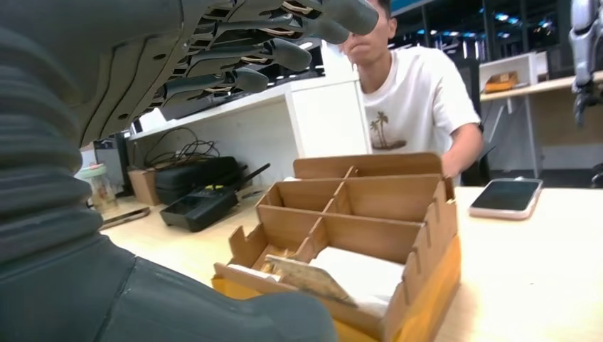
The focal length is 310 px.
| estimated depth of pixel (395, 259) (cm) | 26.3 |
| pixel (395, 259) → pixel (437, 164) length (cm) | 9.6 |
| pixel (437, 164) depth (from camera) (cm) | 28.2 |
